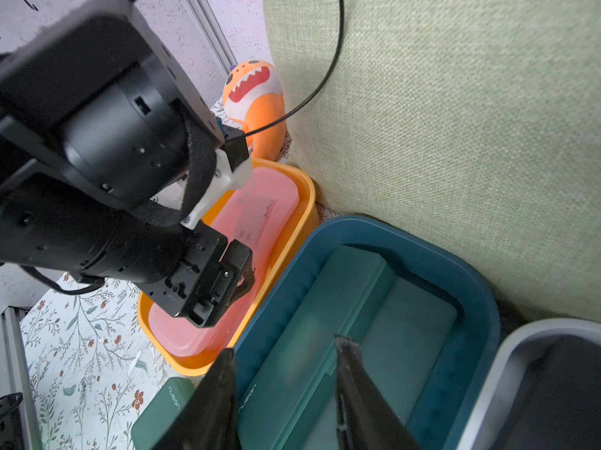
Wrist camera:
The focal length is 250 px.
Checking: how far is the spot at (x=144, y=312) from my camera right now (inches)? It's about 11.3 inches away.
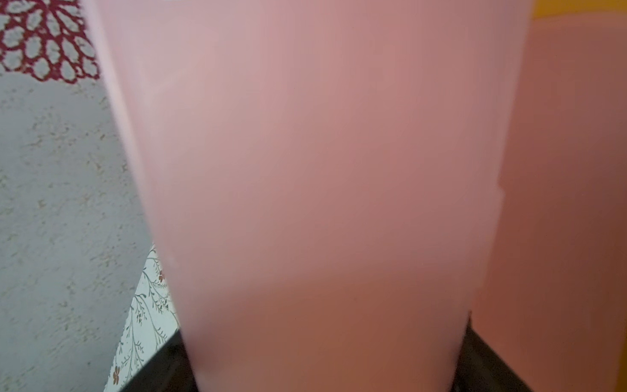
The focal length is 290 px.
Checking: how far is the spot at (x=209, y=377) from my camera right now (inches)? It's about 2.8 inches away.
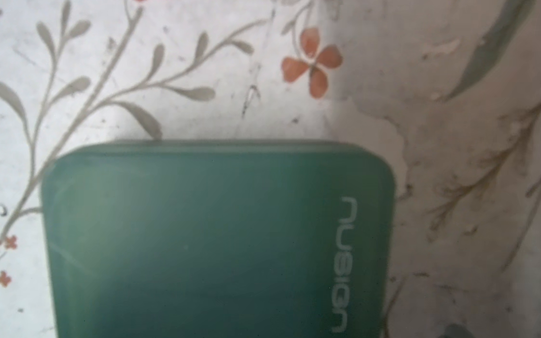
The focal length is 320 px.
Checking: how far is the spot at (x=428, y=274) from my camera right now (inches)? It's about 4.0 inches away.
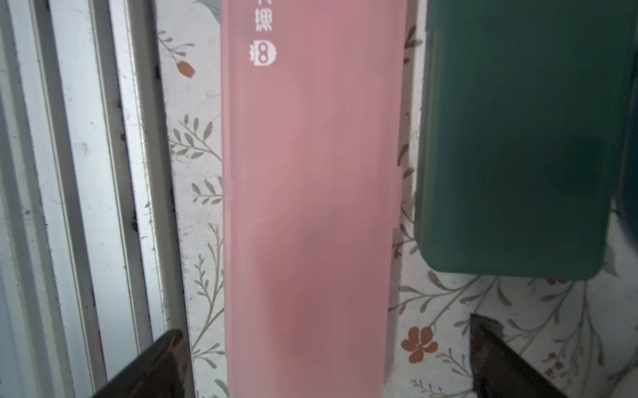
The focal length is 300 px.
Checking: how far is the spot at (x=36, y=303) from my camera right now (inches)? It's about 6.7 inches away.
